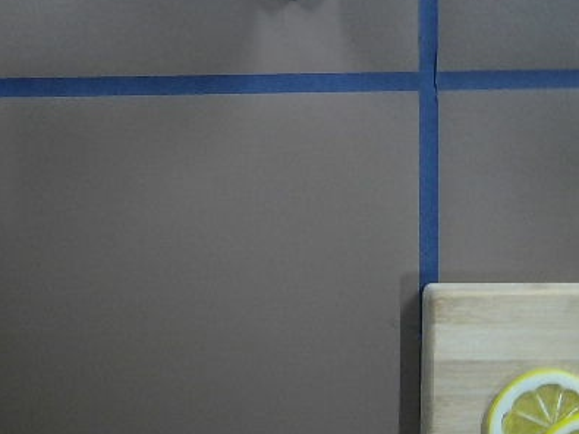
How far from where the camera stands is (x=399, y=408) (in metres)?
0.372

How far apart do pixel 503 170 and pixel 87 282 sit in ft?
0.739

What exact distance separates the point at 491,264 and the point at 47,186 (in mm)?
236

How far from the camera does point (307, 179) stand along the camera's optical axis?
1.169ft

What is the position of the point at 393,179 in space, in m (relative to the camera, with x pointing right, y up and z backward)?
(0.054, 0.020, -0.359)

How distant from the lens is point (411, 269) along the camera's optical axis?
0.364 m

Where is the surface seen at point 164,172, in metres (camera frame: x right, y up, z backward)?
(-0.065, 0.023, -0.352)

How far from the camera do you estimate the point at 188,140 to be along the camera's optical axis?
351 millimetres

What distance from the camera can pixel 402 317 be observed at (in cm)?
36.7

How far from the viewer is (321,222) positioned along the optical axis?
0.359 meters

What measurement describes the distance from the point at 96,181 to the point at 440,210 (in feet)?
0.592

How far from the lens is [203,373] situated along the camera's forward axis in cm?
36.5

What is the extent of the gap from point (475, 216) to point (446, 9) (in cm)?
10.8

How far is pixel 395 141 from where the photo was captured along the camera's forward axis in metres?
0.356

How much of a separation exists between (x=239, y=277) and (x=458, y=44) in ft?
0.545

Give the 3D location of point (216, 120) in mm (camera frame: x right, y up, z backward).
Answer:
(-38, 50, -350)

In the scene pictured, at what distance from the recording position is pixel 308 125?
1.158 feet

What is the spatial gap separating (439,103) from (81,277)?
0.208m
